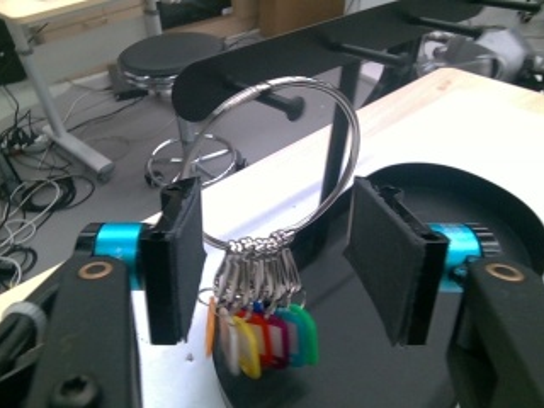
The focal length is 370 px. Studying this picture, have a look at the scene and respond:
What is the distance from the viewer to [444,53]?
195.6 cm

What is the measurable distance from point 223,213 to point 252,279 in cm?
19.6

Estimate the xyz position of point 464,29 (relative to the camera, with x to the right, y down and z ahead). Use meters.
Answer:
(0.100, -0.091, 0.198)

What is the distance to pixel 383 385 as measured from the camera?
0.241 m

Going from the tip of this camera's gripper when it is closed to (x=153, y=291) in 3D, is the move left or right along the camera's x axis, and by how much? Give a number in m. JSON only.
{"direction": "left", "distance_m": 0.029}

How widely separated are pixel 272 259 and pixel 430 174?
0.797 feet

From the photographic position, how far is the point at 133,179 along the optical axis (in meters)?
1.393

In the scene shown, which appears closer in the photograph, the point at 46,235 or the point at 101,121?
the point at 46,235

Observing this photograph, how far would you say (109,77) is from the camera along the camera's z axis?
82.02 inches

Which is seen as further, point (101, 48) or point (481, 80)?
point (101, 48)

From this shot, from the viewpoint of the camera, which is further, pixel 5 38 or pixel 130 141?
pixel 5 38

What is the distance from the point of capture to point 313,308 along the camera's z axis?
0.282 meters

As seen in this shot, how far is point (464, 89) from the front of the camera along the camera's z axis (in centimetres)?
59.7

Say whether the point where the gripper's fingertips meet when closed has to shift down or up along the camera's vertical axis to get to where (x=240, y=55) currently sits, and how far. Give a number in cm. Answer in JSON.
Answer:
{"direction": "up", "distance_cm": 6.8}

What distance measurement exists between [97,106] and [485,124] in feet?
6.078

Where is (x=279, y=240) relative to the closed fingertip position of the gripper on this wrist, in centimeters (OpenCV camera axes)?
(0.2, 1.3, 7.8)

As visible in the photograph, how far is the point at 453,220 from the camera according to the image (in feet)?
1.157

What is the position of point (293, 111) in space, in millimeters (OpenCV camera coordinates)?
(7, -33, 132)

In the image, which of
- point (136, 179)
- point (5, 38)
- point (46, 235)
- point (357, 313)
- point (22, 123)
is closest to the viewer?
point (357, 313)

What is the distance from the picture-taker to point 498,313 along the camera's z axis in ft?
0.203

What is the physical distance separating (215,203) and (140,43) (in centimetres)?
88.1

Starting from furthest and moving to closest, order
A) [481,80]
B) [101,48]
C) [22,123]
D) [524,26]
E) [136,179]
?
1. [524,26]
2. [22,123]
3. [101,48]
4. [136,179]
5. [481,80]

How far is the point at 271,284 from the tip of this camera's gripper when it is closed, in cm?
8.8

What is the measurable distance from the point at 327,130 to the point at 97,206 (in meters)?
1.049

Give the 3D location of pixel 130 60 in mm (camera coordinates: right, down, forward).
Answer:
(-385, -390, 966)

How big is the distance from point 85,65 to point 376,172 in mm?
1543

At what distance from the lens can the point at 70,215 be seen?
124.7 cm
